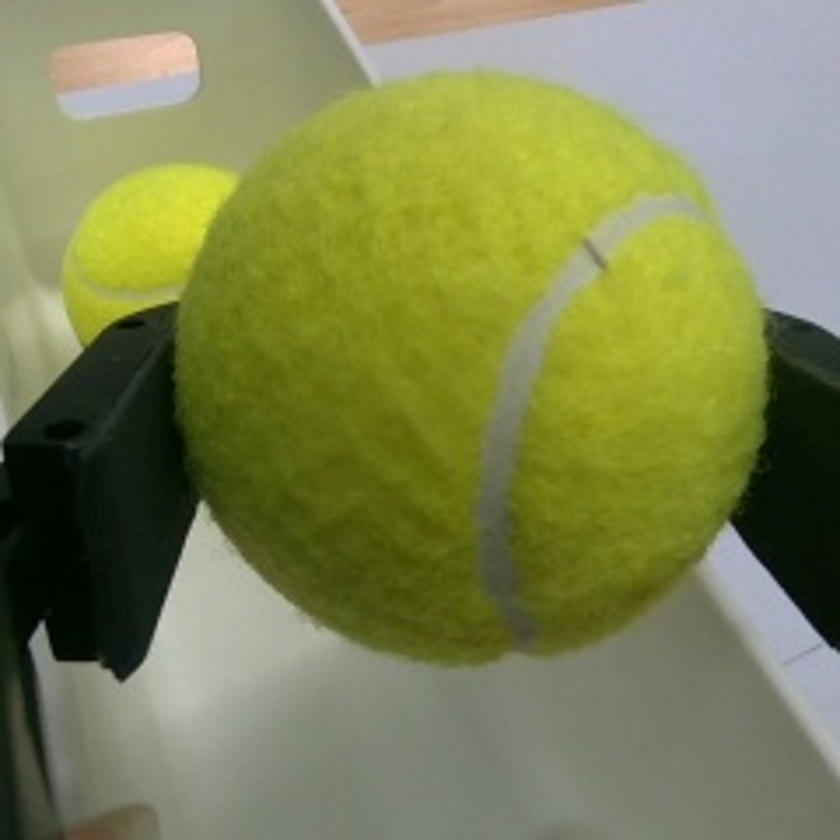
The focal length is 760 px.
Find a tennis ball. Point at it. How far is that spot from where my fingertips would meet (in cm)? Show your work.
Where the fingertips would meet: at (439, 387), depth: about 10.8 cm
Tennis ball: at (470, 372), depth: about 7.0 cm
Forward = object depth - fingertip depth = 7.0 - 10.8 = -3.8 cm
Right of the fingertips: about 0.1 cm
Down from the fingertips: about 0.0 cm
Total distance = sqrt(forward^2 + right^2 + down^2) = sqrt((-3.8)^2 + 0.1^2 + 0.0^2) = 3.8 cm
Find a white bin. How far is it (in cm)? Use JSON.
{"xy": [274, 733], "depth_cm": 19.0}
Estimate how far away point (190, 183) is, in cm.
20.6
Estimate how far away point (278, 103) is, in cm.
22.0
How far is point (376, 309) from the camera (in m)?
0.07
